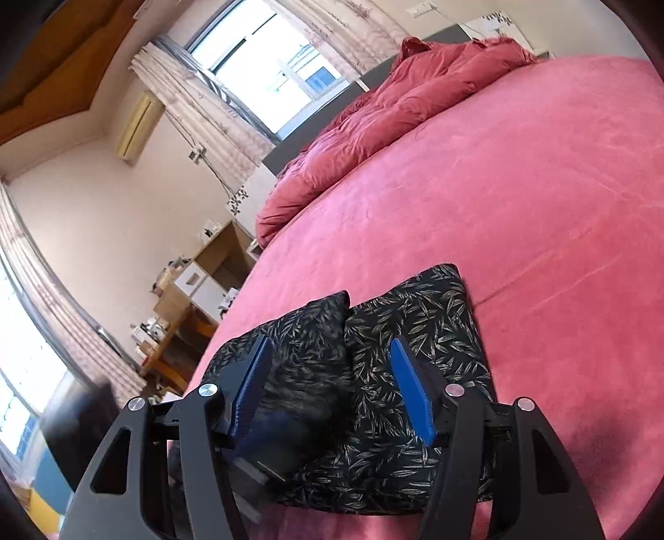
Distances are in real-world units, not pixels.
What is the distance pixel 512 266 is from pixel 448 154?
36.0cm

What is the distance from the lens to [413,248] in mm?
299

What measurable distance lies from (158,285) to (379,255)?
1.824 meters

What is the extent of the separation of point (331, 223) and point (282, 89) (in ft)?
5.450

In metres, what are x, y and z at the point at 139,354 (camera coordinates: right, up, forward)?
(-1.281, -0.504, 1.301)

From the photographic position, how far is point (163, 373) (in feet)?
3.862

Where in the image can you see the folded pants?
(419, 353)

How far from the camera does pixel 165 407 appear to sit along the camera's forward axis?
0.067 m

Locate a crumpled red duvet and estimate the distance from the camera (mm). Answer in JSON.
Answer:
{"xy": [394, 108], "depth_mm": 867}

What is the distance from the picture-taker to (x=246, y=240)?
2.263 metres

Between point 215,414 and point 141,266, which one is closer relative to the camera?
point 215,414

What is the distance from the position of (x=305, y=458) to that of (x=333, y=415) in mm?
41

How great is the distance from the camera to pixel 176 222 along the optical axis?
210.7 cm

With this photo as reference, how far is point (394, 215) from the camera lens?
1.328ft

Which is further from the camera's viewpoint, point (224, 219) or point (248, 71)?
point (224, 219)

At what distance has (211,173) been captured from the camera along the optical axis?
1.938 meters

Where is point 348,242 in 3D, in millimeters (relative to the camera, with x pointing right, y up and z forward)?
(30, 64, 458)

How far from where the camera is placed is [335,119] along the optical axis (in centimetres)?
145.3

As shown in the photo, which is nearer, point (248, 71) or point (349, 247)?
point (349, 247)
